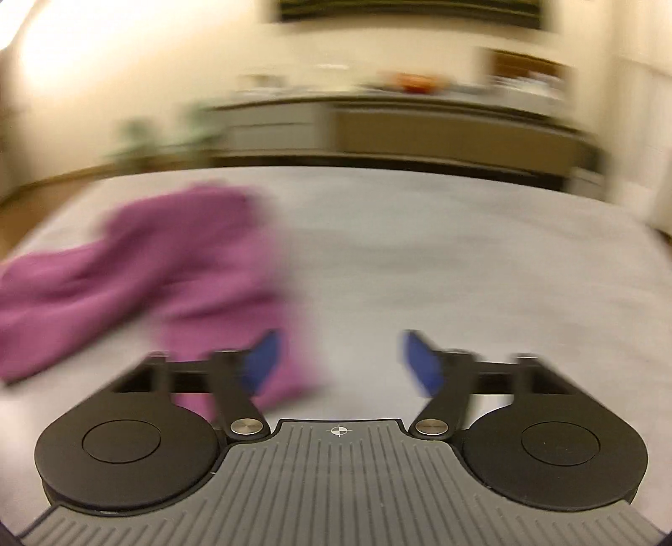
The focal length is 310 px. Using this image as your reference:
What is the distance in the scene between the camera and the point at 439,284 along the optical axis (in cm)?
29.0

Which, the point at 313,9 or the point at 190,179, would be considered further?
the point at 313,9

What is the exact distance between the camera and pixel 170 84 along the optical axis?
1560mm

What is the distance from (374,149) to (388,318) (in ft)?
3.807

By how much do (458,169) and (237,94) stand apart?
1.170 m

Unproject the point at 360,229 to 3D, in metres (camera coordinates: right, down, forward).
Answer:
(0.019, -0.044, 0.365)

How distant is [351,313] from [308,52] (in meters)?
1.608

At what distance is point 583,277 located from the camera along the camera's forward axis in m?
0.284

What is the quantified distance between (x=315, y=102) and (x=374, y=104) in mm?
264

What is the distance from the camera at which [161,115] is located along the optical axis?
5.658ft

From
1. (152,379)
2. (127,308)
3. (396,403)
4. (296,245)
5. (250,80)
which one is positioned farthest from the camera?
(250,80)

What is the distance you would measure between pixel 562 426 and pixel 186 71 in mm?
2200

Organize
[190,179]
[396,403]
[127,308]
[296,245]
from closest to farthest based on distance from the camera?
[396,403], [127,308], [296,245], [190,179]

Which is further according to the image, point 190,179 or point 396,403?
point 190,179

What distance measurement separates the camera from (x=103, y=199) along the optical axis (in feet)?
1.681

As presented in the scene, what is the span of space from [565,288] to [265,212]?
383 mm

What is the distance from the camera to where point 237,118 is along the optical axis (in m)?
1.360

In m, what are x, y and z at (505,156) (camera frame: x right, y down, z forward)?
(0.678, -0.465, 1.118)

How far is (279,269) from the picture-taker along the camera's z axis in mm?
318

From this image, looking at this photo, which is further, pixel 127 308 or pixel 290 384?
pixel 127 308

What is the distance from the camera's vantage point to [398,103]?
3.766 feet

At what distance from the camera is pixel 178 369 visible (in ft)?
0.253

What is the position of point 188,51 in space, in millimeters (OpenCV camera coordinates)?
(-967, -1341, 1401)
